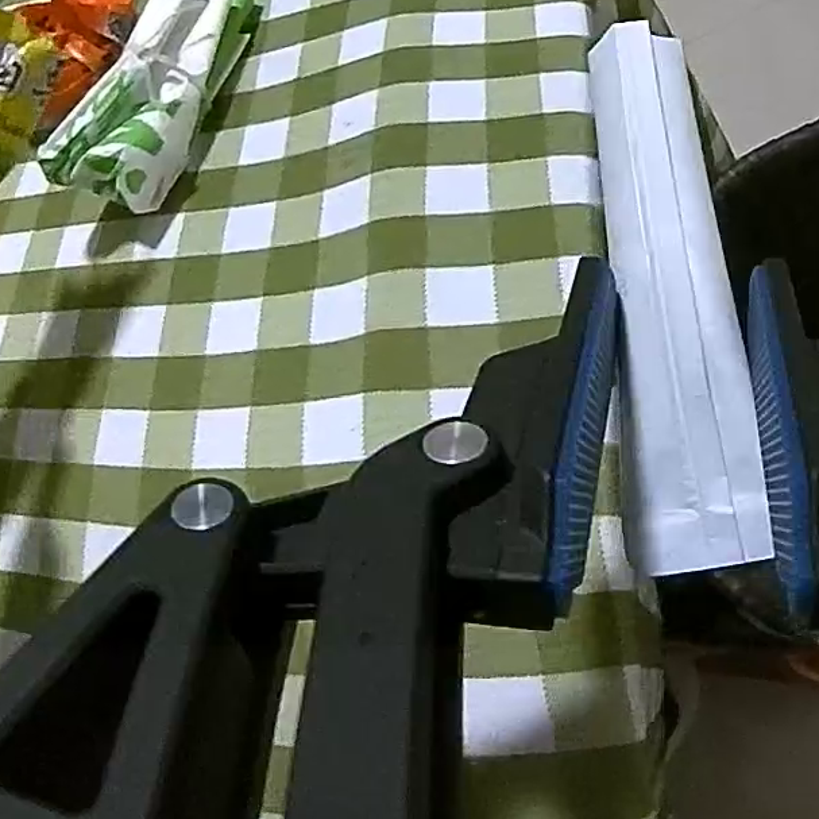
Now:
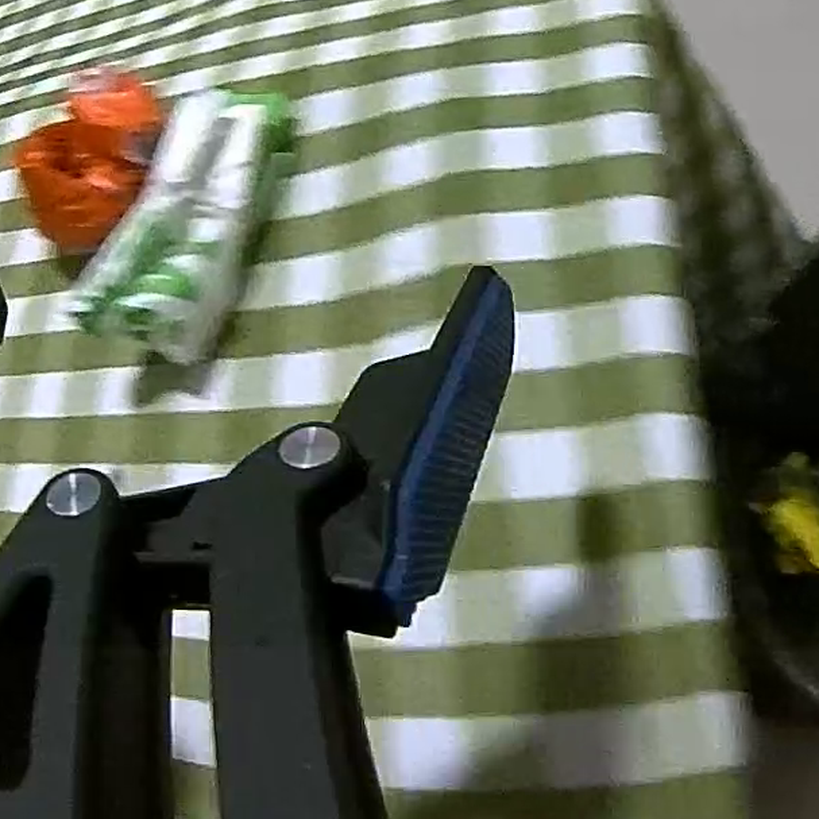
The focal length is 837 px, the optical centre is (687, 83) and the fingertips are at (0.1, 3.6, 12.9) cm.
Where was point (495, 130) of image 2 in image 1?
[441, 13]
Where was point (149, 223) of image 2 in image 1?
[118, 82]
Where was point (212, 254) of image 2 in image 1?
[174, 112]
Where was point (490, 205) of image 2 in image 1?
[431, 75]
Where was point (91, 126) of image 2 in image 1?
[70, 4]
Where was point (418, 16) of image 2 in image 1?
out of view
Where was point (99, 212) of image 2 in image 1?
[73, 80]
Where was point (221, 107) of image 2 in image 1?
out of view
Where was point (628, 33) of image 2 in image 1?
out of view
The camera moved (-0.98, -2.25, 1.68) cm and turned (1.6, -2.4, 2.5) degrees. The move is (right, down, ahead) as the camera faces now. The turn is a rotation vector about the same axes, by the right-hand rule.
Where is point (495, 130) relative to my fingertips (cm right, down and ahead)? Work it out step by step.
In image 1: (441, 13)
Lens distortion: small
Without the rotation = (441, 13) rotated by (-1.6, 2.4, -2.5) degrees = (477, 47)
Parallax in y = 47 − 130 = -83 px
Pixels from centre = 47 − 83 = -36 px
Depth = (focal length × move down − pixels from centre × move ahead) ÷ parallax = (837 × (-2.25) − (-36) × 1.68) ÷ (-83) = (-1883.25 − (-60.48)) ÷ (-83) = -1822.77 ÷ (-83) = 22.0 cm
Right of the camera = (x − centre x) × depth ÷ focal length = (495 − 687) × 22.0 ÷ 837 = -5.0 cm
Down from the camera = (y − centre y) × depth ÷ focal length = (130 − 83) × 22.0 ÷ 837 = 1.2 cm
From the fingertips = (right, down, depth) − fingertips = (-5.0, 1.2, 22.0) − (0.1, 3.6, 12.9) = (-5.1, -2.4, 9.1) cm
Between the fingers? no
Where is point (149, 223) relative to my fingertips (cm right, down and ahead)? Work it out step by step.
In image 1: (118, 82)
Lens distortion: too large to triangulate
Estimated depth ≈ 17.1 cm
Right of the camera ≈ -13.1 cm
Down from the camera ≈ 3.4 cm
From the fingertips = (right, down, depth) − fingertips = (-13.1, 3.4, 17.1) − (0.1, 3.6, 12.9) = (-13.2, -0.2, 4.2) cm
Between the fingers? no
